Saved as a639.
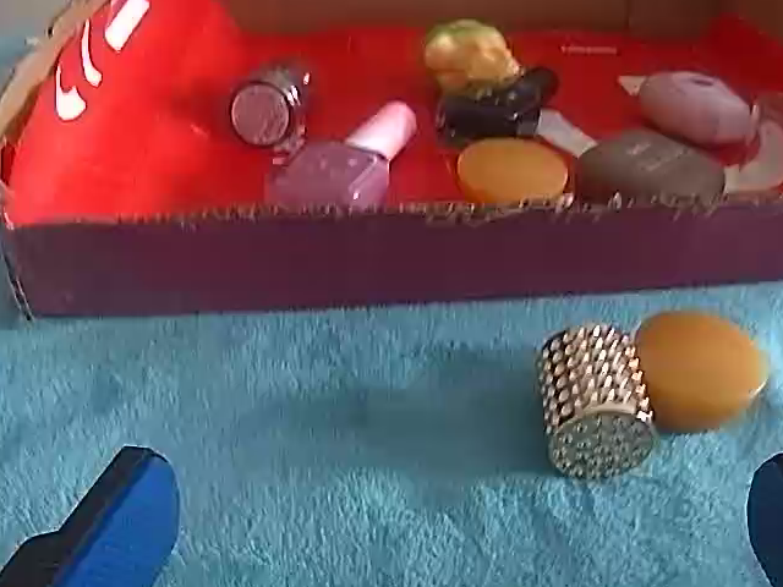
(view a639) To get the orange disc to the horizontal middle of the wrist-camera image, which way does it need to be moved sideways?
Left
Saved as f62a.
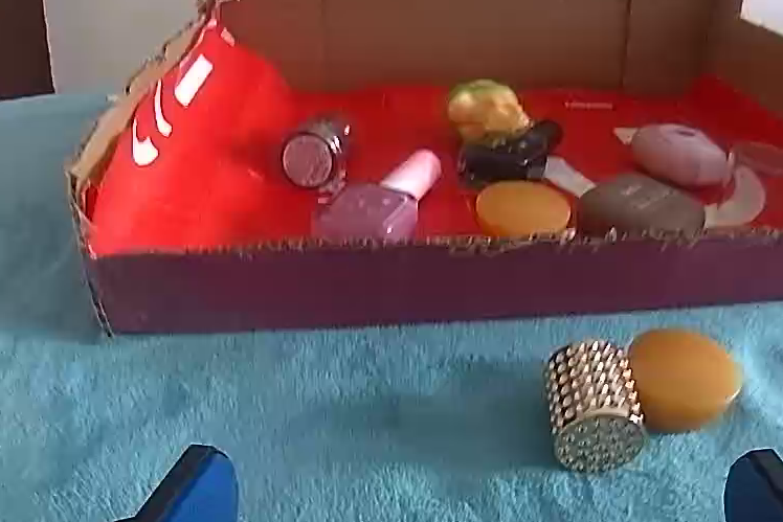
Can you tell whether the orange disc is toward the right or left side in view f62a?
Right
